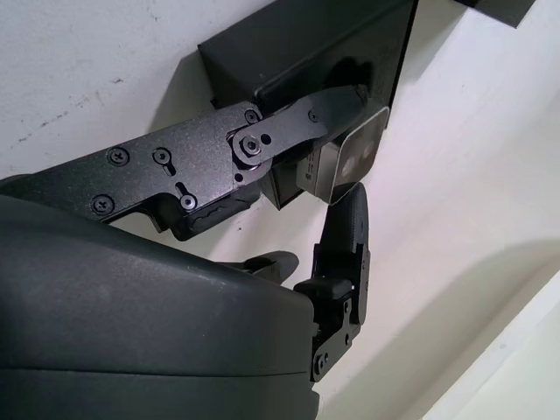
The spot at pixel (405,138) or the spot at pixel (53,173): which one is farther away from the camera? Return JSON. Answer: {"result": "spot at pixel (405,138)"}
What depth does the camera see the spot at pixel (380,207) at? In m, please. Return JSON. Answer: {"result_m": 0.451}
From where this photo was taken, how far away is the spot at pixel (250,329)? In m, please. Return JSON. Answer: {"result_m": 0.072}
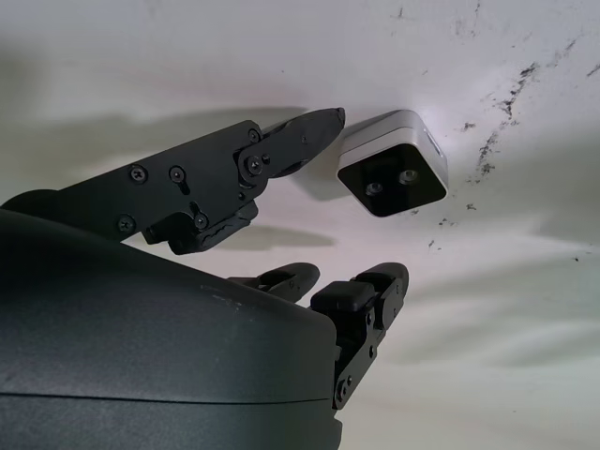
The spot at pixel (378,117) or the spot at pixel (474,55): which one is farther away from the camera? Return JSON. Answer: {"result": "spot at pixel (378,117)"}
What depth does the camera see the spot at pixel (3,140) at? In m, please. Return JSON. Answer: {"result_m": 0.233}
From where this photo was taken, how far away is the spot at pixel (418,182)? In m, please. Return JSON. Answer: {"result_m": 0.167}
